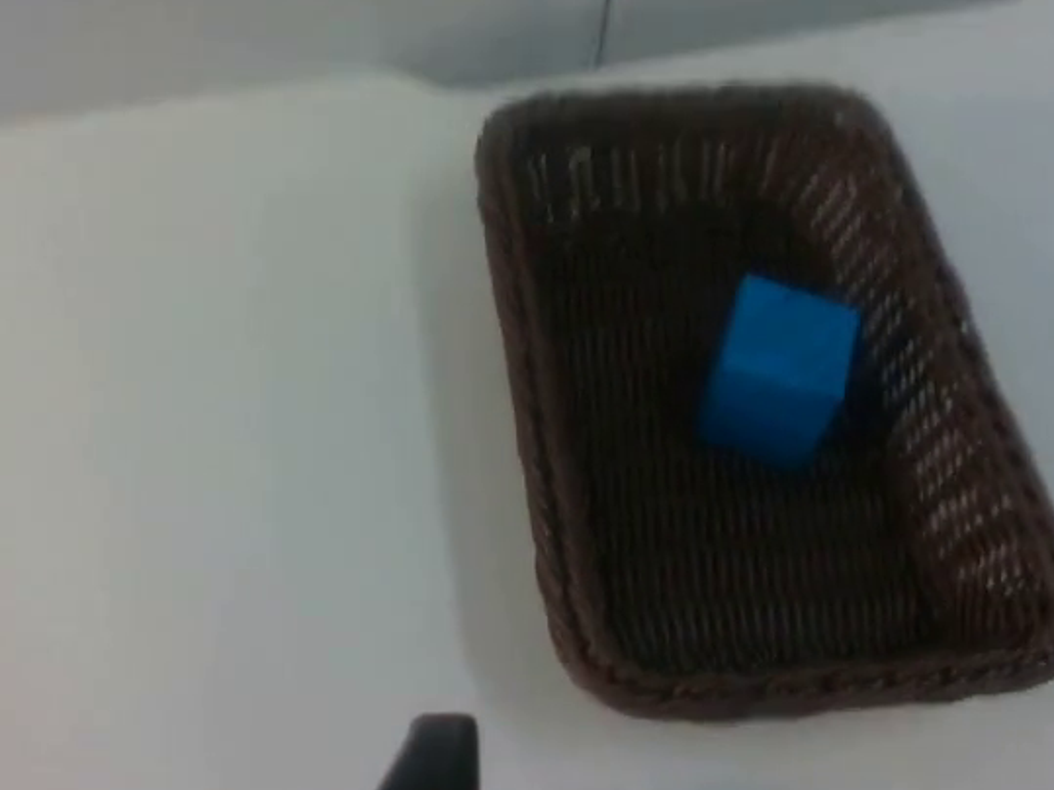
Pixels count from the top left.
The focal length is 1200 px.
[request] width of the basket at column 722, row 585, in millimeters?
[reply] 194mm.
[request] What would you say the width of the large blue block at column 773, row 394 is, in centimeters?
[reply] 5.0cm.
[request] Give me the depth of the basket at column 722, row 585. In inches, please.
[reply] 19.2in.
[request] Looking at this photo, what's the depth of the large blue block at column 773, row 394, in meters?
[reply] 0.474m.
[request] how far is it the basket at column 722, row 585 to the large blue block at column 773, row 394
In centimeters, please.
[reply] 8.0cm.
